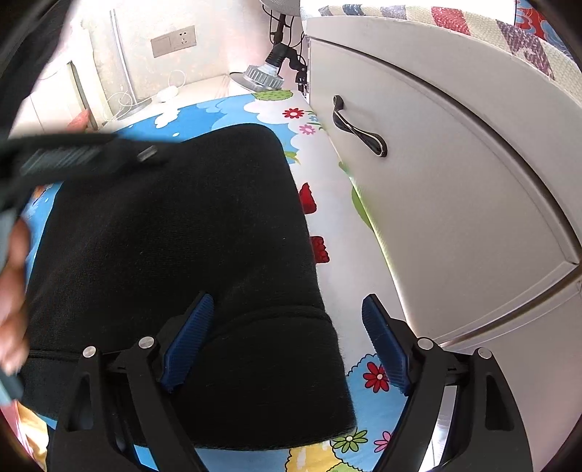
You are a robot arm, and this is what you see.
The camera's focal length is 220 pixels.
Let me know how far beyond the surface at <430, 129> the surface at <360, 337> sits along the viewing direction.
3.9 cm
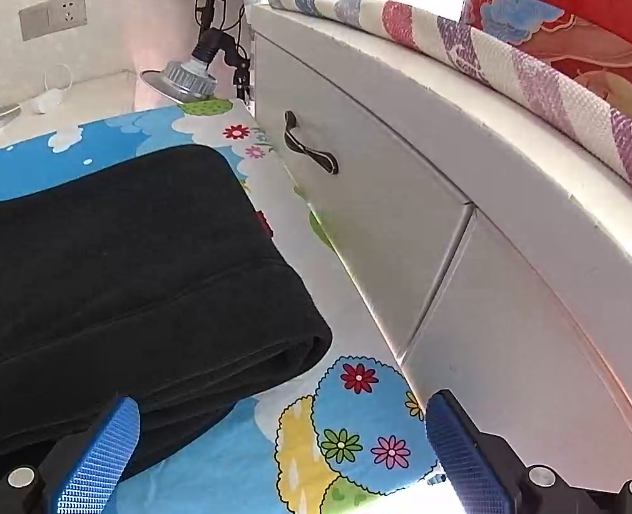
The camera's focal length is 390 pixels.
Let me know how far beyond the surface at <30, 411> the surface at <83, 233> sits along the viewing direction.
9.6 cm
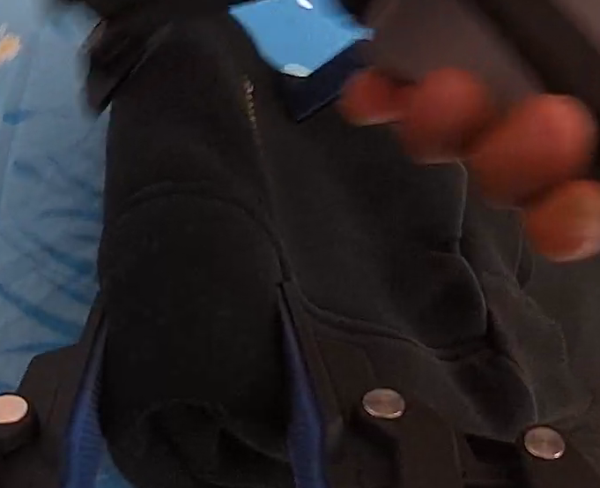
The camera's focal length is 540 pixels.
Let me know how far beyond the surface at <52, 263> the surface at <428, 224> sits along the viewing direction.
5.5 cm
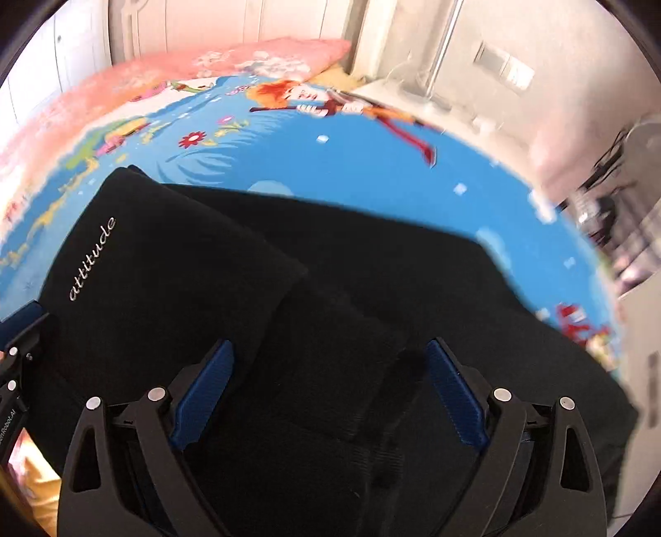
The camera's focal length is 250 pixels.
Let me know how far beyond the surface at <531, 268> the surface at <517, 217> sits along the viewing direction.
4.1 cm
